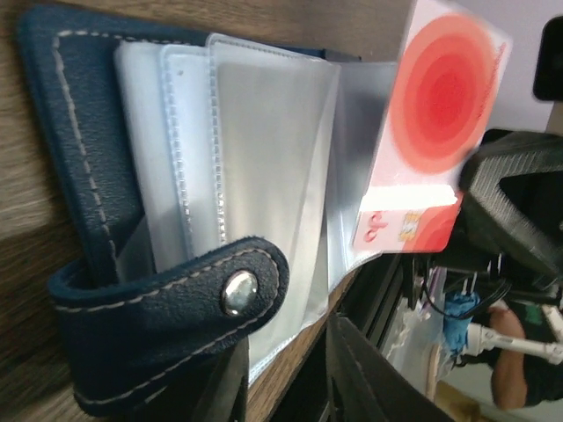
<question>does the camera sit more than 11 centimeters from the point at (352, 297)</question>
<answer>Yes</answer>
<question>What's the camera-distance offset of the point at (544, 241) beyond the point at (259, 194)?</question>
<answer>5.9 centimeters</answer>
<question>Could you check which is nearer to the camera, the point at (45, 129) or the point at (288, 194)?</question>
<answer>The point at (45, 129)</answer>
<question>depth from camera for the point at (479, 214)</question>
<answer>14.6 centimeters</answer>
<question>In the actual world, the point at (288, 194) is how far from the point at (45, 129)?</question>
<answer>6.2 centimeters</answer>
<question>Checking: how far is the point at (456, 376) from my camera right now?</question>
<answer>302.6 centimeters</answer>
